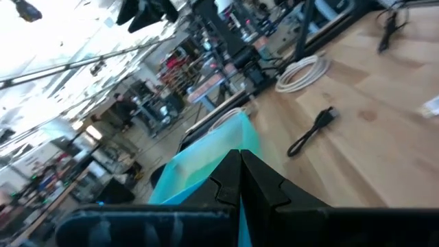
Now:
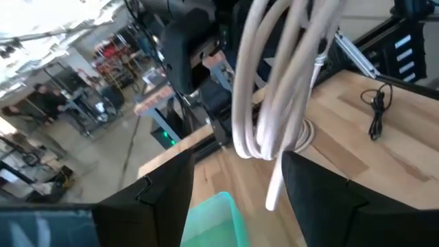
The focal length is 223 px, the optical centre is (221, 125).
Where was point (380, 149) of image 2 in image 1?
[385, 58]
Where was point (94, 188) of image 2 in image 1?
hidden
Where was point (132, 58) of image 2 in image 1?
[191, 66]
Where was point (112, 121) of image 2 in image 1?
[174, 122]
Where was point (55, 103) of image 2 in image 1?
[129, 108]
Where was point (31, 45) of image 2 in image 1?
[112, 63]
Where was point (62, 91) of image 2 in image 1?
[134, 98]
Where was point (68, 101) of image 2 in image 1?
[139, 107]
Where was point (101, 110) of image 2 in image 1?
[165, 113]
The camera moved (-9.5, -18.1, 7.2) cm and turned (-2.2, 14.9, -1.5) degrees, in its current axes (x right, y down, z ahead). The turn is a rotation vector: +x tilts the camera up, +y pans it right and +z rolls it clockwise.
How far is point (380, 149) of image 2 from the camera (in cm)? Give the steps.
In image 1: (385, 58)
Lens distortion: small
Without the rotation = (385, 58) rotated by (2.2, -14.9, 1.5) degrees = (311, 61)
Shift in y = 61 - 149 = -88 px
Pixels from centre = 61 - 125 = -64 px
Depth = (focal length * move down - pixels from centre * move ahead) / shift = (223 * (-18.1) - (-64) * 7.2) / (-88) = (-4036.3 - (-460.8)) / (-88) = -3575.5 / (-88) = 40.6 cm
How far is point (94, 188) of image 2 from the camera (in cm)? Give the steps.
In image 1: hidden, so can't triangulate
Estimated depth: about 294.0 cm
